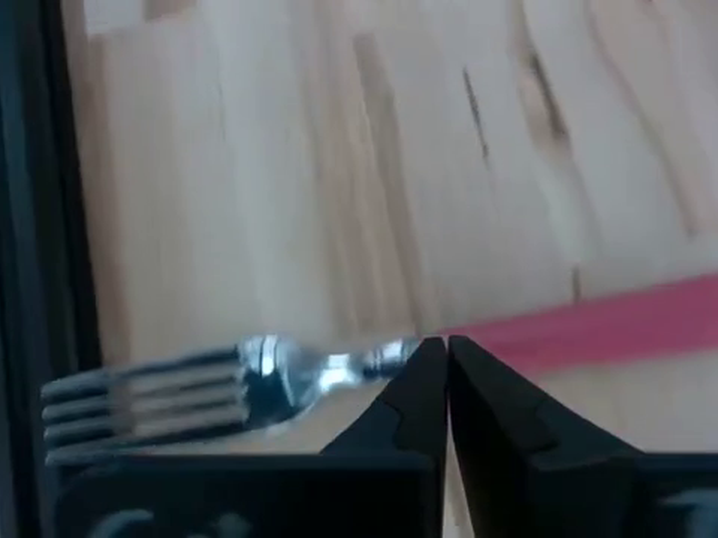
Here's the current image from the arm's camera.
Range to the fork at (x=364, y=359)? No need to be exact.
About 13 cm.
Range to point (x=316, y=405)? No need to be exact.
About 13 cm.
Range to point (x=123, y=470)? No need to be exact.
About 4 cm.
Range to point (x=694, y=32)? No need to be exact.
About 12 cm.
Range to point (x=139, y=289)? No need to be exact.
About 15 cm.
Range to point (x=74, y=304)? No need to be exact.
About 14 cm.
